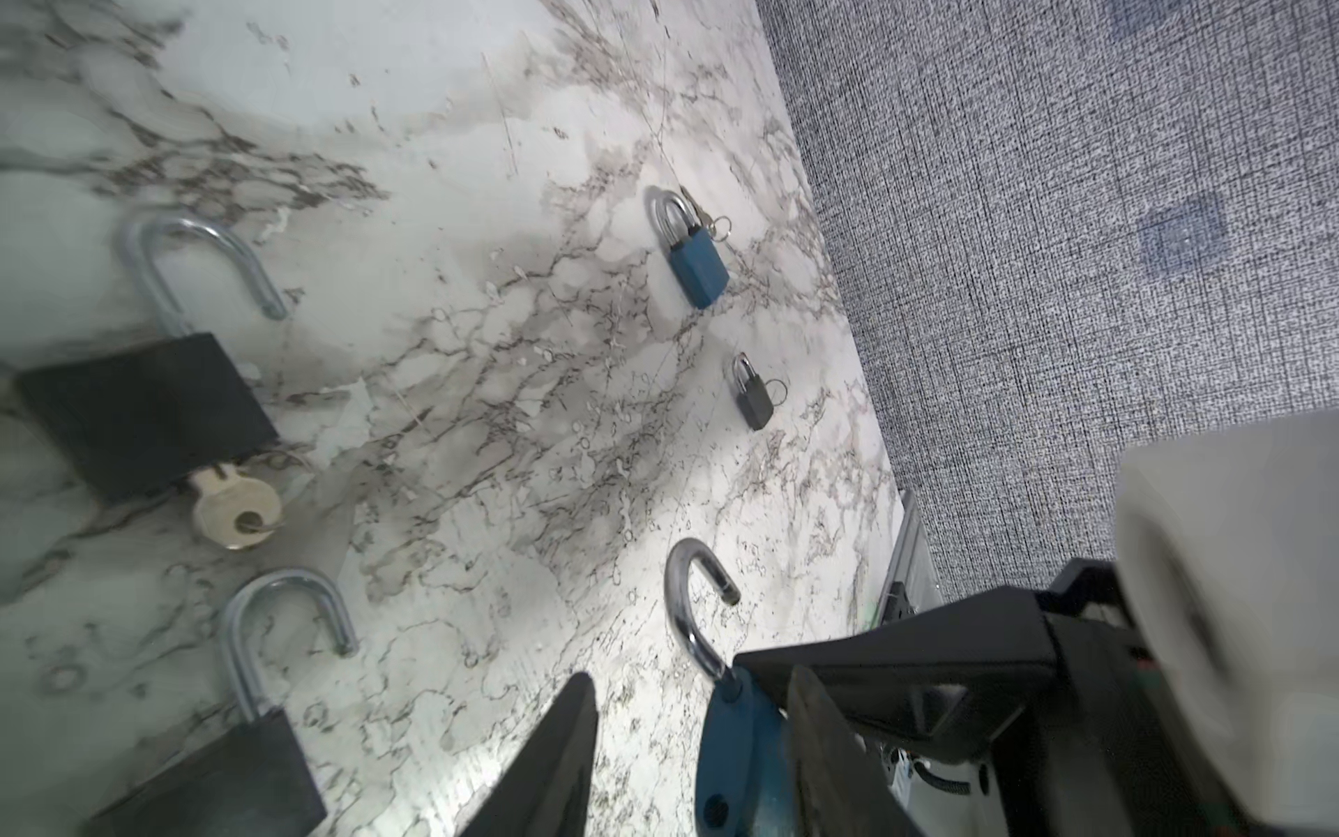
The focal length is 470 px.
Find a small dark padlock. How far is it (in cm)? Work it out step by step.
Position in the image: (755, 402)
Edge pixels: (737, 355), (763, 426)
Size in pixels = √((763 - 737)² + (426 - 355)²) = 76 px
Real size ≈ 5.4 cm
Depth = focal length · real size / size in pixels = 470 · 5.4 / 76 = 33.4 cm
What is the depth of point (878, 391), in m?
0.70
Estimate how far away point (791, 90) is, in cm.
64.4
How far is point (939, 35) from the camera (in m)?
0.55
